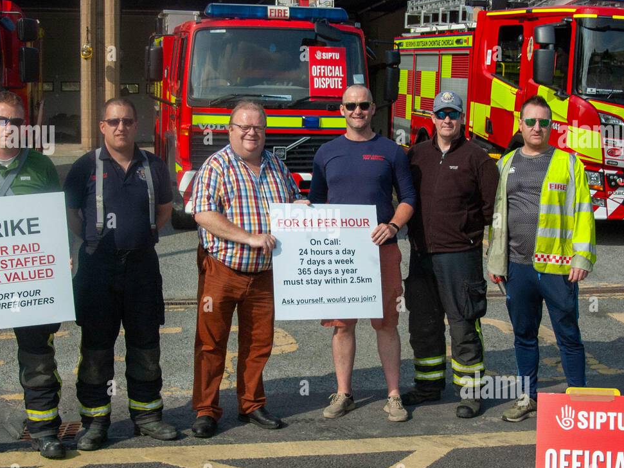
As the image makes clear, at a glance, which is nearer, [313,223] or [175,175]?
[313,223]

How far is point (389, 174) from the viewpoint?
587 cm

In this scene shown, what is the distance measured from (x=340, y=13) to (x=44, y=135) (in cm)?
585

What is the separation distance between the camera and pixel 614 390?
4.00 metres

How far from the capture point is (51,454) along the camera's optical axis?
16.9 feet

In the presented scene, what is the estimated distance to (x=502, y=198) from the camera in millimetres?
5951

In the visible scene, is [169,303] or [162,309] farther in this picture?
[169,303]

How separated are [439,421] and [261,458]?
4.26 feet

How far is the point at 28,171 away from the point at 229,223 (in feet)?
3.73

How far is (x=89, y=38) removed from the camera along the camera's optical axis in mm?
23741

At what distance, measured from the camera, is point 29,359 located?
5212mm

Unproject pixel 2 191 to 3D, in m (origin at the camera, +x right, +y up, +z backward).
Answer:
(-1.66, 0.23, -5.12)

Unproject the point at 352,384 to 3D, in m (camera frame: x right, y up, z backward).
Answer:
(0.29, -1.08, -6.87)

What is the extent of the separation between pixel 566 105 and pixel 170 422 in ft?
26.3

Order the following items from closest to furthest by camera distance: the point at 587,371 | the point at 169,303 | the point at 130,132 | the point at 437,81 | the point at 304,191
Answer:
the point at 130,132 → the point at 587,371 → the point at 169,303 → the point at 304,191 → the point at 437,81

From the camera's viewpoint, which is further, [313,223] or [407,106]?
[407,106]

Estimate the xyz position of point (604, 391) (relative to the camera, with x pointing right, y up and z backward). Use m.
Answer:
(1.21, -0.65, -3.95)

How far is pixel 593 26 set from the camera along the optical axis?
475 inches

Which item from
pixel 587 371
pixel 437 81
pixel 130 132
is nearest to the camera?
pixel 130 132

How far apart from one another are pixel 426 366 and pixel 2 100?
3.15m

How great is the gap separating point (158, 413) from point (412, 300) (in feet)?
5.98

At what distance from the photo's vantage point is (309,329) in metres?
8.23

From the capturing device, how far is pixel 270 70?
11.3 meters
